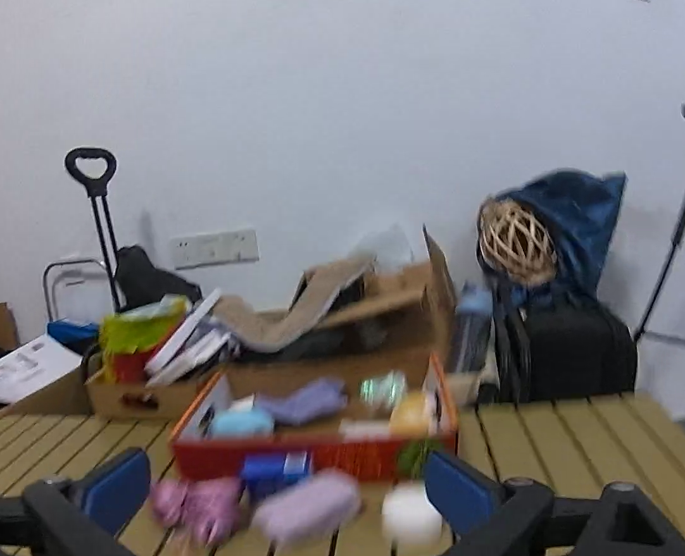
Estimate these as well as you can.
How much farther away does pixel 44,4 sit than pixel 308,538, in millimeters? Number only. 735
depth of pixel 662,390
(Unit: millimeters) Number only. 1161
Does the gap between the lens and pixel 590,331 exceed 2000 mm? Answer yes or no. no
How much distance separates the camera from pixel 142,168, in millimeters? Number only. 1225
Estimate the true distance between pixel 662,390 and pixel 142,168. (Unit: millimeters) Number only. 1658
